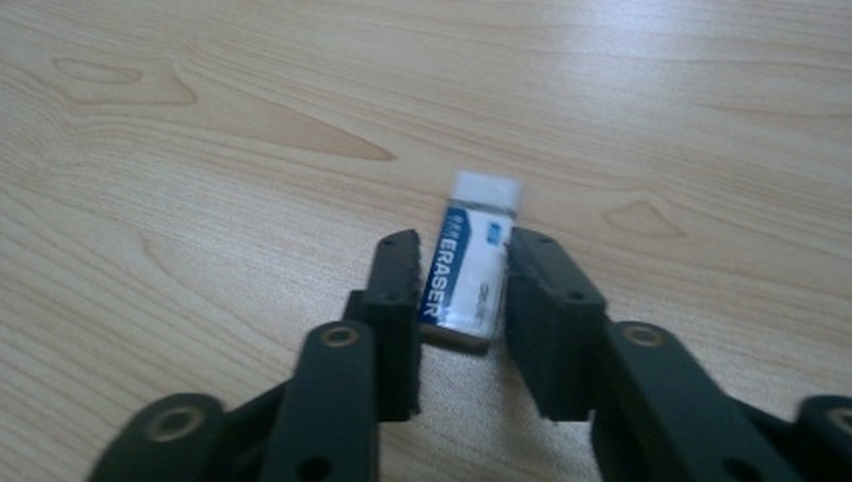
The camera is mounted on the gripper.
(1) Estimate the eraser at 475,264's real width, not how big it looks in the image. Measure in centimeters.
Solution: Roughly 1.5 centimeters.
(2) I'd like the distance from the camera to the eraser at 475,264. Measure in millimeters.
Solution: Depth: 91 millimeters.
